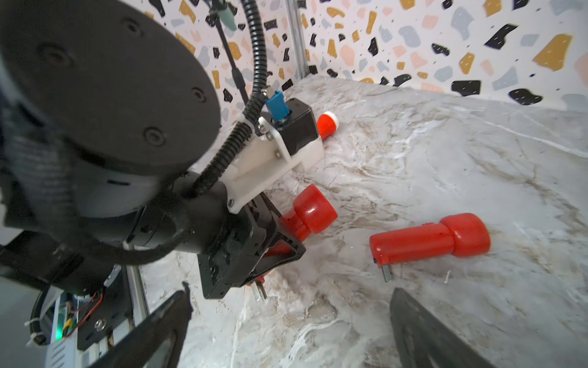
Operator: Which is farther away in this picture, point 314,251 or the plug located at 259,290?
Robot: Looks like point 314,251.
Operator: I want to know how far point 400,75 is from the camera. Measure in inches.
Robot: 22.7 in from the camera.
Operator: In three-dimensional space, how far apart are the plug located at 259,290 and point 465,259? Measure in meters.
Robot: roughly 0.248 m
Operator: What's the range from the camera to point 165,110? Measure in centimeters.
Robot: Roughly 6.9 cm.
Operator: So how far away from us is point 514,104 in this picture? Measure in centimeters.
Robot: That's 40.9 cm.
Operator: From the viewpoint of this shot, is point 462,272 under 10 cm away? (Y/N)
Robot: N.
